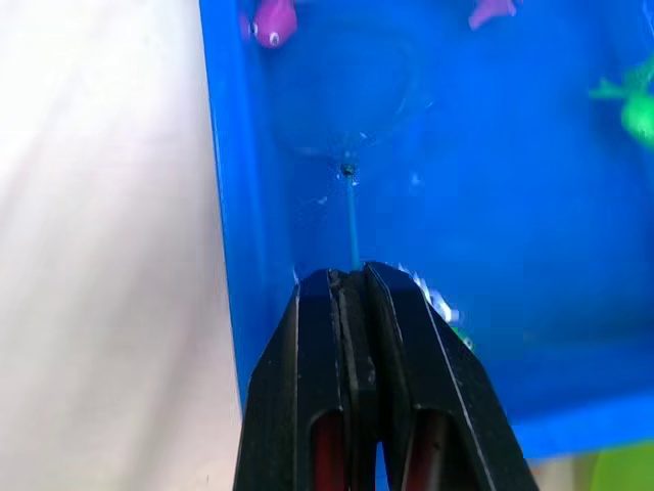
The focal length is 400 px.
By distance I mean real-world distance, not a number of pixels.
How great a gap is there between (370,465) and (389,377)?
0.048ft

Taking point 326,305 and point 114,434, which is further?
point 114,434

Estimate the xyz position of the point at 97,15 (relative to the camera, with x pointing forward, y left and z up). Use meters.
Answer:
(0.173, 0.101, 0.100)

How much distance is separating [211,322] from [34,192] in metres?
0.09

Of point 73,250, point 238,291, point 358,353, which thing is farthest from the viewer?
point 73,250

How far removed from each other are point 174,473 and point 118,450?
0.02 m

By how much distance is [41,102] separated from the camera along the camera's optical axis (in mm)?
165

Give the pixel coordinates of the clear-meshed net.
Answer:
(349,194)

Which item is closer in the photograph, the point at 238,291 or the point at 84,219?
the point at 238,291

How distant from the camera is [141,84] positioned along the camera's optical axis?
0.555ft

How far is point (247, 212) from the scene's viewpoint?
0.12 meters

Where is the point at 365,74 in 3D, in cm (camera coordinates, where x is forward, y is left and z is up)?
(15.6, -1.5, 6.6)

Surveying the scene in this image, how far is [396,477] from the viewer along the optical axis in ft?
0.20

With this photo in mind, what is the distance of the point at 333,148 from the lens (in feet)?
0.49

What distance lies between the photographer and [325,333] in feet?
0.21

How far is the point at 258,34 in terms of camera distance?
150mm

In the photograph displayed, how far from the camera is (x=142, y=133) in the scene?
16.5cm
